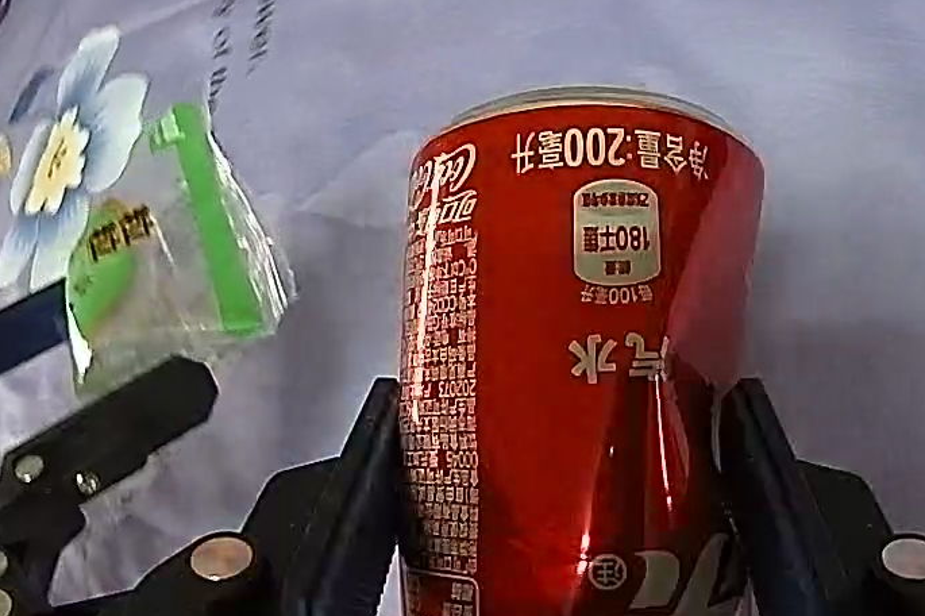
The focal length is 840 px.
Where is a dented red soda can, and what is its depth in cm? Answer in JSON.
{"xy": [582, 447], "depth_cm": 9.4}
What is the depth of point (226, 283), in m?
0.171
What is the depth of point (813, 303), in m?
0.195
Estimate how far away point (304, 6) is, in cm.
34.4
